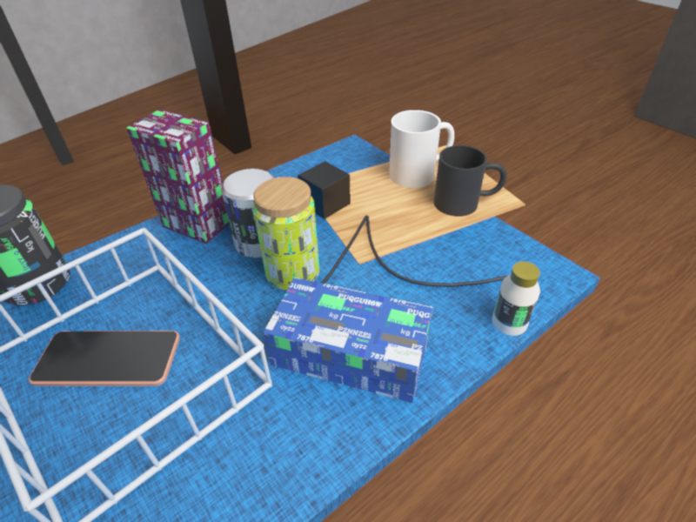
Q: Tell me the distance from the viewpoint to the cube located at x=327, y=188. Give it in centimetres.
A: 72.9
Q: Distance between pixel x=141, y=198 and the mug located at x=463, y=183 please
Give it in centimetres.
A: 183.8
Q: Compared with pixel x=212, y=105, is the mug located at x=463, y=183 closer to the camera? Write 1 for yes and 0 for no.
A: 1
